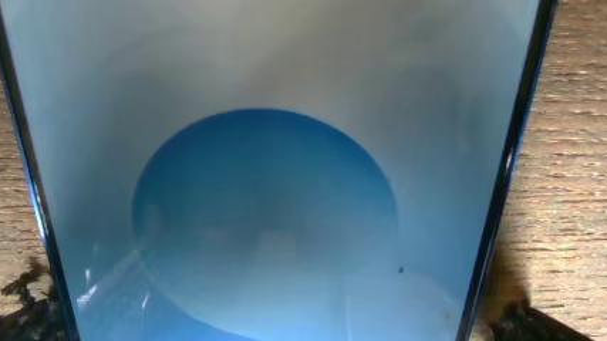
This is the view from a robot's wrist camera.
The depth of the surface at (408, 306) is 8.6 centimetres.
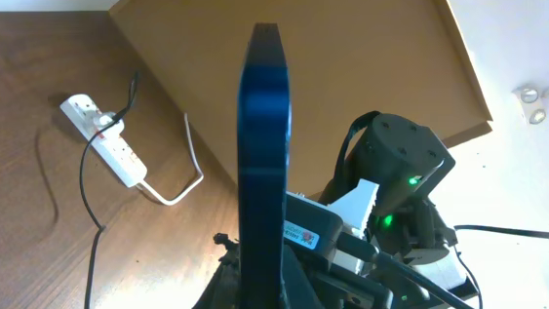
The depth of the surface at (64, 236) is 47.4 centimetres.
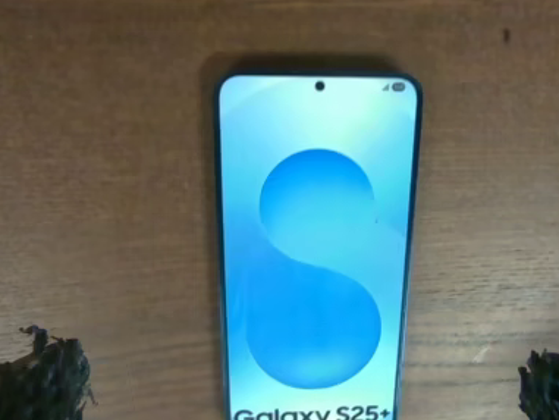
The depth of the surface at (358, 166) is 17.8 centimetres.
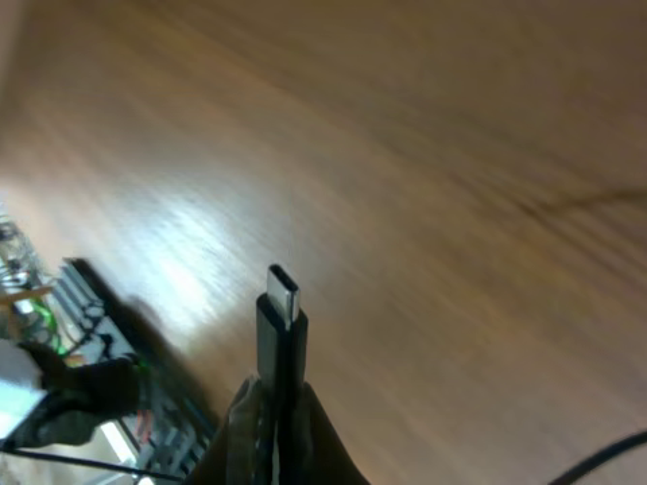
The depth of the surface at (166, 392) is 44.3 centimetres.
